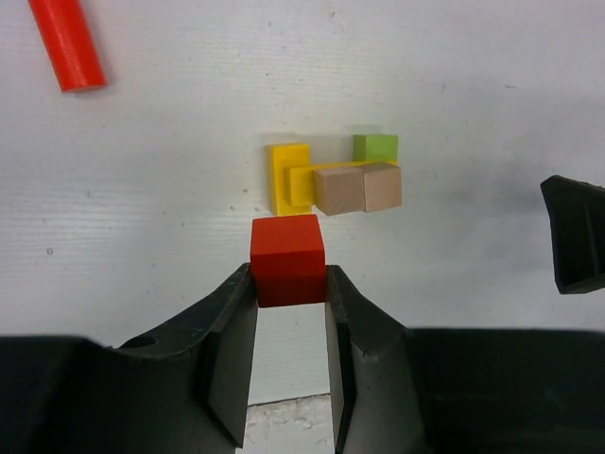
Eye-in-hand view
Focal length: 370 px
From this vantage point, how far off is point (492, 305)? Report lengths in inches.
14.8 inches or so.

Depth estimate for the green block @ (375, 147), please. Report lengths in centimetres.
I'd say 25.7 centimetres.

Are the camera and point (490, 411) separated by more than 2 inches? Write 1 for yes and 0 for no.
0

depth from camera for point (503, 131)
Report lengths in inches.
12.6 inches.

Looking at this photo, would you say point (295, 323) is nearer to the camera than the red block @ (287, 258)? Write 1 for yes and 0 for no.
0

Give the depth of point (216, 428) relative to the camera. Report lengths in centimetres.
The depth is 7.5 centimetres.

